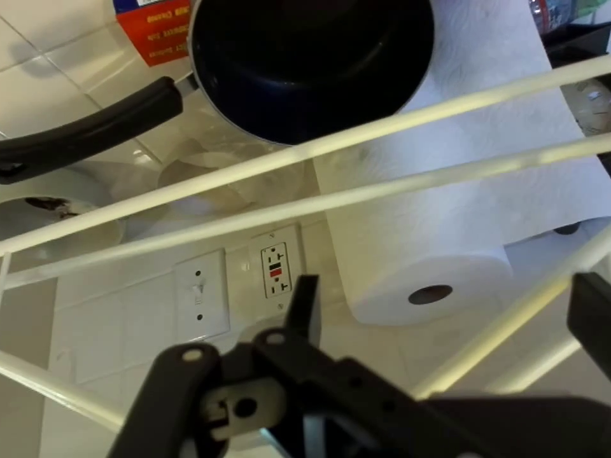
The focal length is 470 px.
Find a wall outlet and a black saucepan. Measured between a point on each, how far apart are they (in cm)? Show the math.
Wall outlet: pixel (277, 255), depth ≈ 58.6 cm
Black saucepan: pixel (310, 65), depth ≈ 47.0 cm
Difference across the image ≈ 20.4 cm
Depth difference = 58.6 − 47.0 = 11.6 cm
Distance = √(difference across the image² + depth difference²) = √(20.4² + 11.6²) = 23.5 cm
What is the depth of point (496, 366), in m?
0.461
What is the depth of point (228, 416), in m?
0.113
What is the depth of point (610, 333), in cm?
13.5
